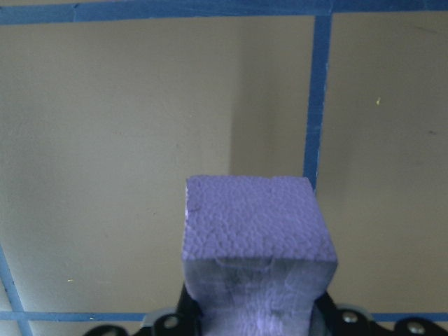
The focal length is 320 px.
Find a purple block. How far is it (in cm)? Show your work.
Position in the image: (259, 255)
Edge pixels: (182, 255), (335, 255)
Span in pixels = 335 - 182 = 153 px
Physical span ~ 6.2 cm
Distance from the camera = focal length * physical span / span in pixels = 320 * 6.2 / 153 = 13.0 cm
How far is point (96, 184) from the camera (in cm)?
23.1
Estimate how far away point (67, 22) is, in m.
0.189
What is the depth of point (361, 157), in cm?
21.7
